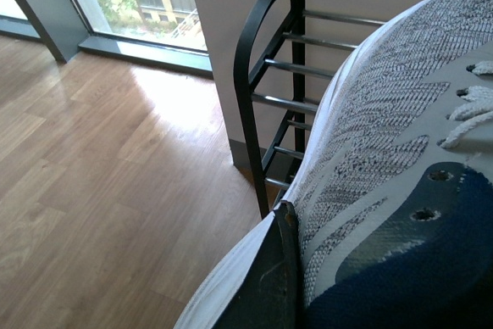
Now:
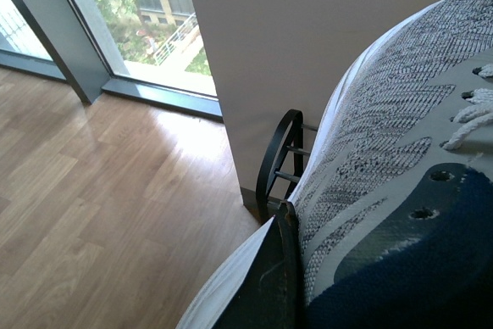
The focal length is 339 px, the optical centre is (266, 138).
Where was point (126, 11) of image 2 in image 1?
[126, 7]
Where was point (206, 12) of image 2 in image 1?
[207, 8]
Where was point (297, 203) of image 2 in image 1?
on the gripper
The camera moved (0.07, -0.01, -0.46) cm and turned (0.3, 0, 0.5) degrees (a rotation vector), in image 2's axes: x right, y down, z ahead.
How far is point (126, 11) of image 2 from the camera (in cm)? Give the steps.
Same point in image 1: (126, 7)
Lens distortion: small
With the camera's turn undone = (126, 7) rotated by (-0.3, 0, -0.5) degrees = (125, 10)
Shift in x = 125 - 126 = -1 px, too small to triangulate
Depth ≈ 137.2 cm
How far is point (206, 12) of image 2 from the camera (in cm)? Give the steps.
Same point in image 1: (207, 8)
Lens distortion: small
With the camera's turn undone = (207, 8) rotated by (-0.3, 0, -0.5) degrees = (206, 11)
Shift in y = 11 - 12 = -1 px, too small to triangulate
Depth ≈ 56.9 cm
